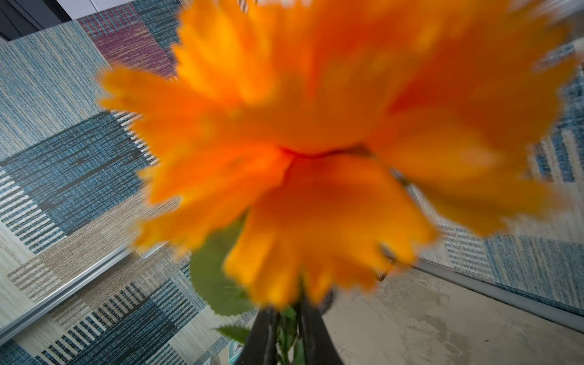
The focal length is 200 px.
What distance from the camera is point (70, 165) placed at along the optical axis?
1.781 ft

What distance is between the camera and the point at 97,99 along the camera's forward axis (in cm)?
56.6

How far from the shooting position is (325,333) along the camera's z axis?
66 millimetres

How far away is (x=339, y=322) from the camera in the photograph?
466 mm

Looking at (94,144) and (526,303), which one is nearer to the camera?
(526,303)

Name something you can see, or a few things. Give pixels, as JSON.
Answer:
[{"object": "orange bloom", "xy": [315, 142]}]

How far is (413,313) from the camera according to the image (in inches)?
15.54

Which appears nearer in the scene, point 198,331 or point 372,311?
point 372,311

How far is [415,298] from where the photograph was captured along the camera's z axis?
0.415 m

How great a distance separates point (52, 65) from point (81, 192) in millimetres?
312

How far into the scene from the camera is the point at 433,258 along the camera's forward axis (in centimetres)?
46.0

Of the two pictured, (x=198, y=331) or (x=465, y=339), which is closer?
(x=465, y=339)

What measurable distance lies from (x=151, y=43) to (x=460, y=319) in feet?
3.163

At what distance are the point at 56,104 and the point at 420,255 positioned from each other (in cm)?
98.3

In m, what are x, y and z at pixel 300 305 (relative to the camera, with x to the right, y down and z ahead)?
(0.004, 0.045, 0.078)

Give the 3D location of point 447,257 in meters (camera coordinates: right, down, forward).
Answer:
(0.331, 0.150, 0.427)

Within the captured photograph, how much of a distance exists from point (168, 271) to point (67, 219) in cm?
28.4

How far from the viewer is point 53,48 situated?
0.532 meters
